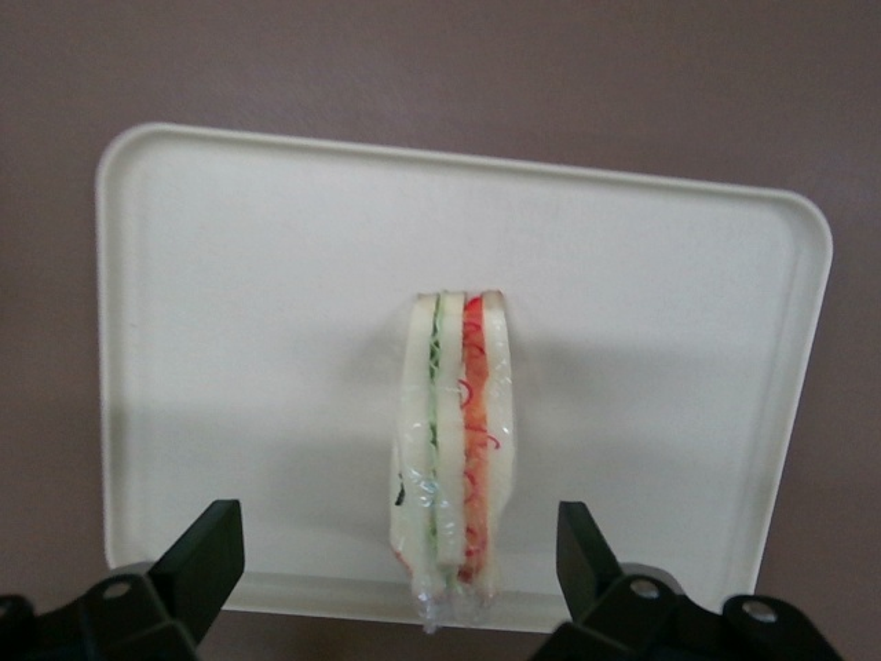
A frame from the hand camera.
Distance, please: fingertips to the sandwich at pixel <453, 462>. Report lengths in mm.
approx 78 mm
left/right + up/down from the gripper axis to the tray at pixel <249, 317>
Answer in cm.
The gripper should go 9.1 cm left and 4.2 cm up.
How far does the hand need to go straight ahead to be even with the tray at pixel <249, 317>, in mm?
Roughly 132 mm.
